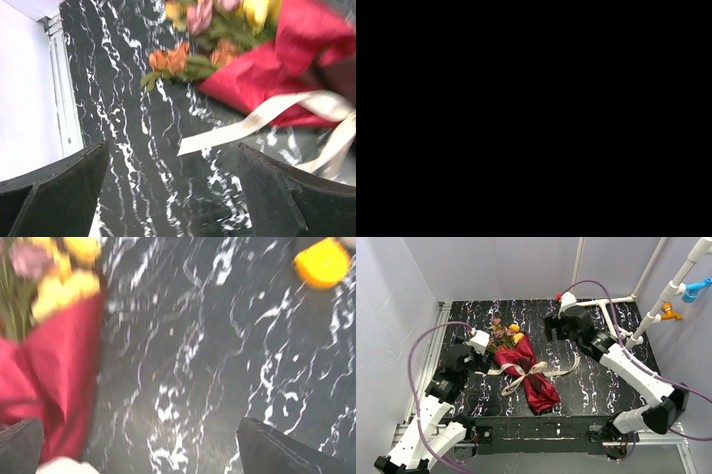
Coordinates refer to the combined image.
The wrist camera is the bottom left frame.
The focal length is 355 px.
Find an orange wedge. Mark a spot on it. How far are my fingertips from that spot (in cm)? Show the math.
Where the fingertips would meet: pixel (125, 421), depth ≈ 14.9 cm
Orange wedge: pixel (321, 261), depth ≈ 44.1 cm
Forward = object depth − fingertip depth = 44.1 − 14.9 = 29.2 cm
Right of the fingertips ≈ 23.1 cm
Down from the fingertips ≈ -16.5 cm
Distance = √(forward² + right² + down²) = √(29.2² + 23.1² + (-16.5)²) = 40.7 cm
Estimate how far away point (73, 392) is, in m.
0.36
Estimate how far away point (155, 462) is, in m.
0.41
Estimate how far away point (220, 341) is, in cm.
43.9
